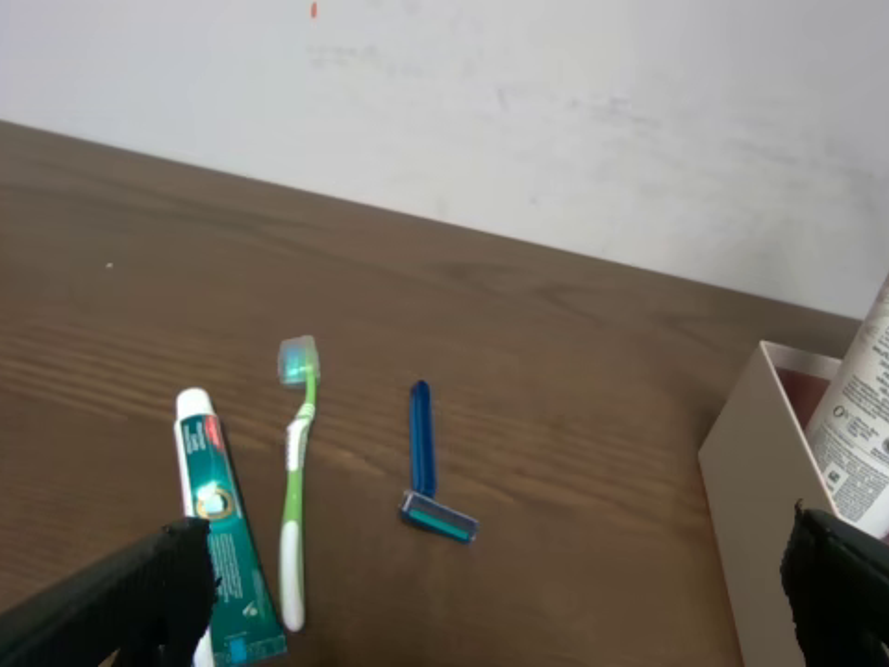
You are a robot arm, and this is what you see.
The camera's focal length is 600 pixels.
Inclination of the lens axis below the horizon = 33 degrees
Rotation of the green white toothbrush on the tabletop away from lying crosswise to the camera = 77 degrees
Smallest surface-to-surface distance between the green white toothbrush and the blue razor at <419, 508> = 5 cm
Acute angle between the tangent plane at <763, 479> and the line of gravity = 1 degree
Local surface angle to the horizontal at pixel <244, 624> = 17 degrees
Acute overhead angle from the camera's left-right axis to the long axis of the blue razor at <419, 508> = 74 degrees
